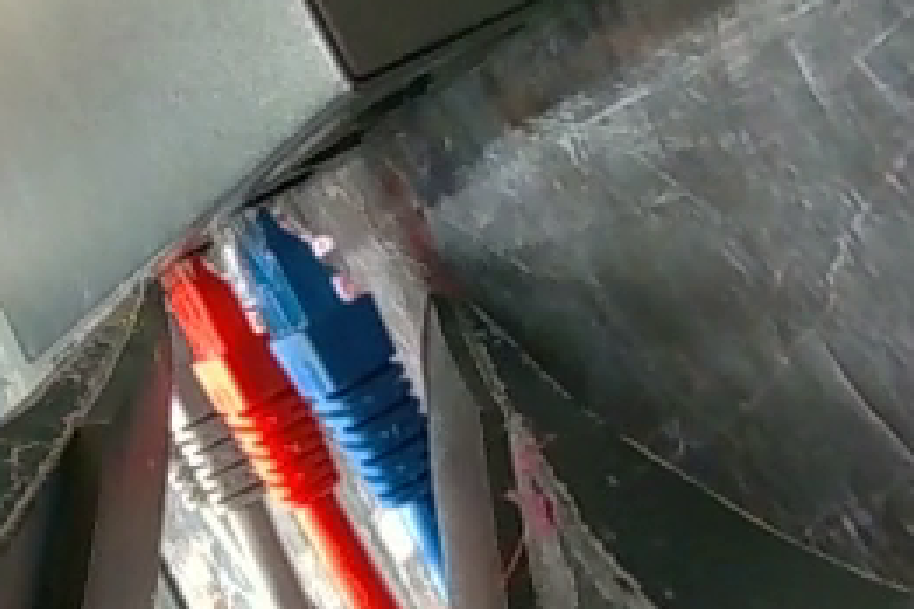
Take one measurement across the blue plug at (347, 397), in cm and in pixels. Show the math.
Physical span: about 1.0 cm
Endpoints: (320, 416), (398, 364)
Span in pixels = sqrt((398 - 320)^2 + (416 - 364)^2) = 94 px
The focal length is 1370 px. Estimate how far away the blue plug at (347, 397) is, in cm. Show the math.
Depth = focal length * physical span / span in pixels = 1370 * 1.0 / 94 = 14.6 cm
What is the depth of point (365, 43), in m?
0.097
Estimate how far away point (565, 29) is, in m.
0.114
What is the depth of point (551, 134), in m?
0.122
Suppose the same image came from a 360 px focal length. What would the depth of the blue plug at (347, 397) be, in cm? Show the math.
Depth = focal length * physical span / span in pixels = 360 * 1.0 / 94 = 3.8 cm
